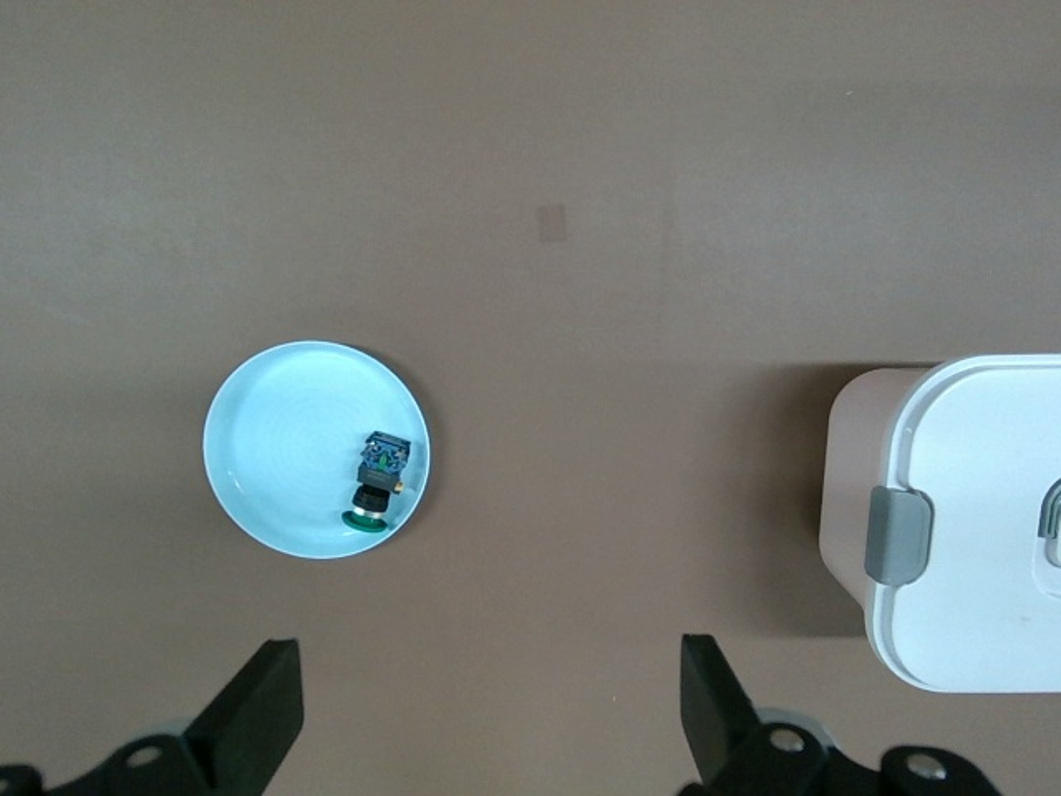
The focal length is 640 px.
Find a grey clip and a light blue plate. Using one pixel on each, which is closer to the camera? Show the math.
Grey clip: pixel (899, 534), depth: about 41.0 cm
Light blue plate: pixel (284, 438), depth: about 54.1 cm
Compare the depths: 41.0 < 54.1
Answer: grey clip
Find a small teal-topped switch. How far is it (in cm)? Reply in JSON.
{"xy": [378, 481], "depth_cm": 52.1}
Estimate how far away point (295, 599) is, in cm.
56.6
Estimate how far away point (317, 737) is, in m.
0.588
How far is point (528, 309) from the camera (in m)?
0.533
